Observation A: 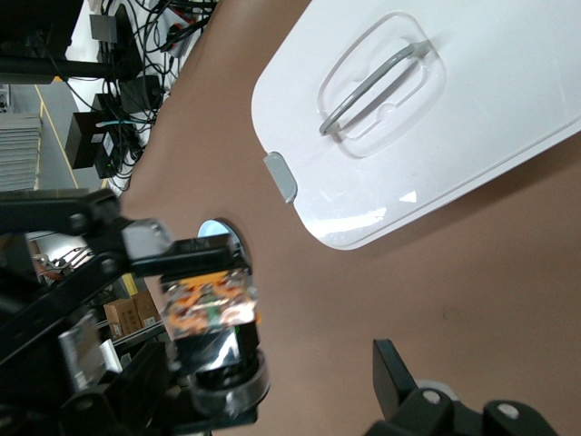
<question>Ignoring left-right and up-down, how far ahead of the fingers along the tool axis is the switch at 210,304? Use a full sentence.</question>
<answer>The axial distance from the jaws to the switch at 210,304 is 3.8 centimetres.</answer>
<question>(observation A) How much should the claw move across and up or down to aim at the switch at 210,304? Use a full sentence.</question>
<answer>The alignment correction needed for the switch at 210,304 in the tool frame is 3.6 centimetres to the left and 0.7 centimetres up.</answer>
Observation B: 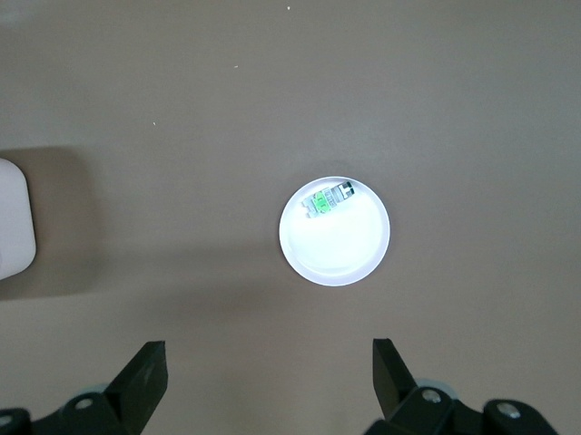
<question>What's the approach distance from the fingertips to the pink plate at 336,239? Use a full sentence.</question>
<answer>Projected onto the approach axis, the distance from the fingertips to the pink plate at 336,239 comes to 43.6 centimetres.</answer>
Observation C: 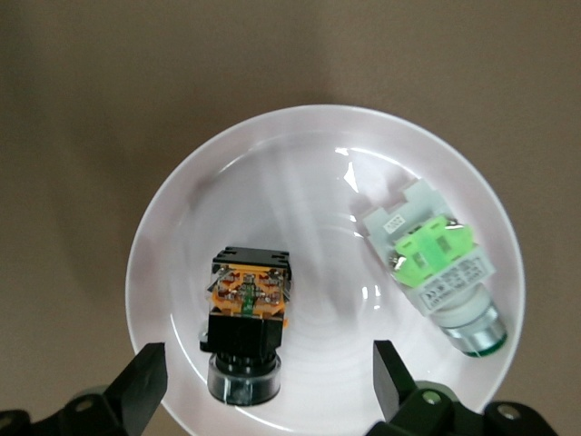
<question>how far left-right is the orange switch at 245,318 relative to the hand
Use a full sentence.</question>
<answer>The sideways correction needed to align the end effector with the orange switch at 245,318 is 0.9 centimetres to the left.</answer>
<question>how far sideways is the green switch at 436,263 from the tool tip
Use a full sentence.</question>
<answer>The lateral shift required before the jaws line up with the green switch at 436,263 is 7.0 centimetres to the right.</answer>
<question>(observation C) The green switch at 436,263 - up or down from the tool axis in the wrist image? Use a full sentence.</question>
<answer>In the wrist camera image, pointing straight at the green switch at 436,263 requires the gripper to move up.</answer>
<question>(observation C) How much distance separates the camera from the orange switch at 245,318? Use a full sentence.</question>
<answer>The camera is separated from the orange switch at 245,318 by 15.0 centimetres.</answer>
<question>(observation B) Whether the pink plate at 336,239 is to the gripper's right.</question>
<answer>yep</answer>
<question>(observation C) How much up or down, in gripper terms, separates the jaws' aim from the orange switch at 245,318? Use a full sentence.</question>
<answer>In the wrist view, the vertical jog that puts the tool tip in line with the orange switch at 245,318 is 1.9 centimetres up.</answer>
